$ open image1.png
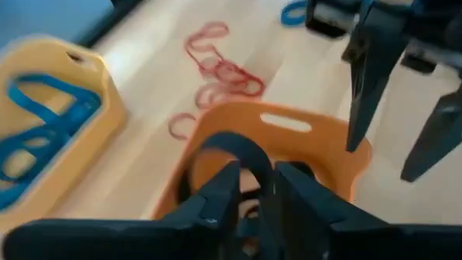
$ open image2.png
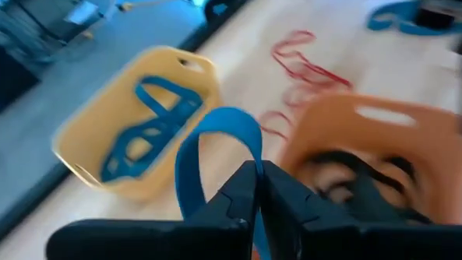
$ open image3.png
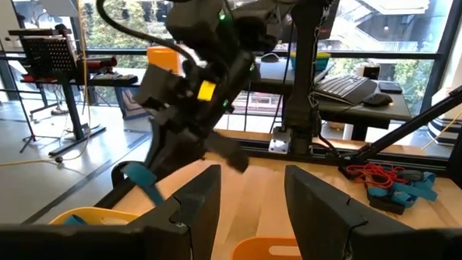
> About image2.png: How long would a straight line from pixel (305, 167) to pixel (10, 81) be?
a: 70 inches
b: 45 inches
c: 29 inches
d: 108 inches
d: 108 inches
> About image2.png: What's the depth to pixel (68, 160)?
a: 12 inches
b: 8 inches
a: 12 inches
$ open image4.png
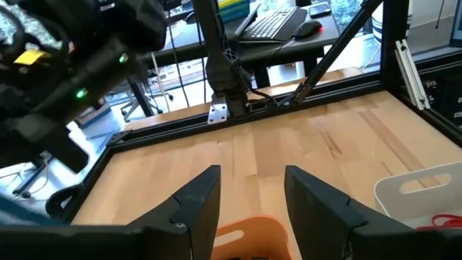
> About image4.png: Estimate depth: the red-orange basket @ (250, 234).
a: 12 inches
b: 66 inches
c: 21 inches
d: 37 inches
a: 12 inches
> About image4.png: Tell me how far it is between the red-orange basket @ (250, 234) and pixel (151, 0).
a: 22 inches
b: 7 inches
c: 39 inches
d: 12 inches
d: 12 inches
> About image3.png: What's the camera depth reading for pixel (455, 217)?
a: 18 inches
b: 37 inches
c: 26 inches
a: 18 inches
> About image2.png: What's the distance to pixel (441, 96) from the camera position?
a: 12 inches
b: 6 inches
a: 12 inches
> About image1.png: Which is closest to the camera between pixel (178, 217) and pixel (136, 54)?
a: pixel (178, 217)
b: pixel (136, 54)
a: pixel (178, 217)
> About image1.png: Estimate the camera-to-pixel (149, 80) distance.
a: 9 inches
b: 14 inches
b: 14 inches
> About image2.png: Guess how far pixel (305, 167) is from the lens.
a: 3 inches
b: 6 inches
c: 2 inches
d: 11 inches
d: 11 inches
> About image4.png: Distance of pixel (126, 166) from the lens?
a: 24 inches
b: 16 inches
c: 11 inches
a: 24 inches
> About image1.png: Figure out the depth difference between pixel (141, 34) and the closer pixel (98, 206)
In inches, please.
6 inches
